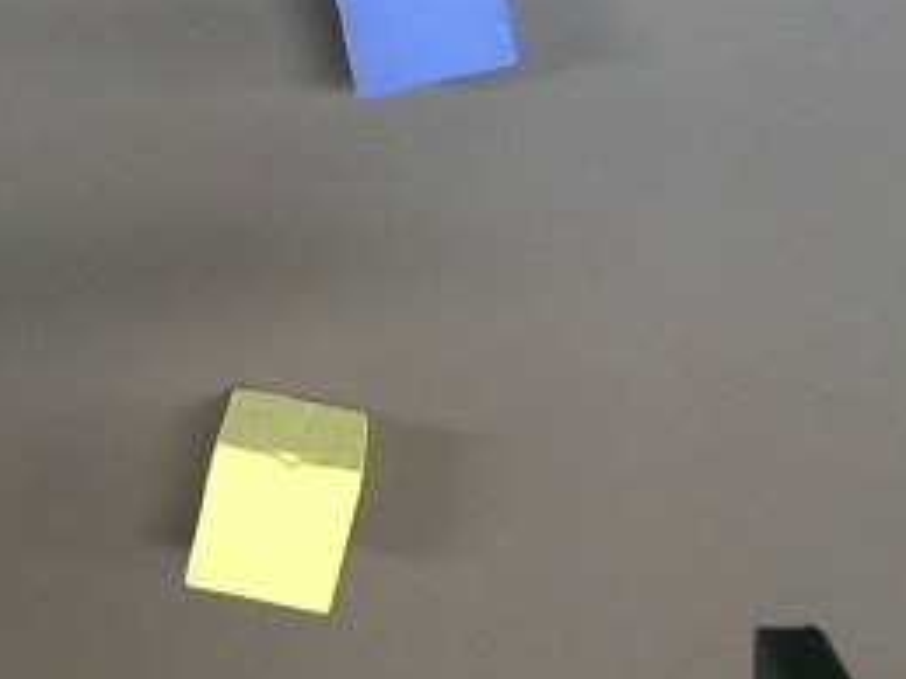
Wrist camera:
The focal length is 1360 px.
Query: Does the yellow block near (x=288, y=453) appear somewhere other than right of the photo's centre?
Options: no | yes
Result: yes
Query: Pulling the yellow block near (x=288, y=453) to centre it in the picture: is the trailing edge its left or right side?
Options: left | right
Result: left
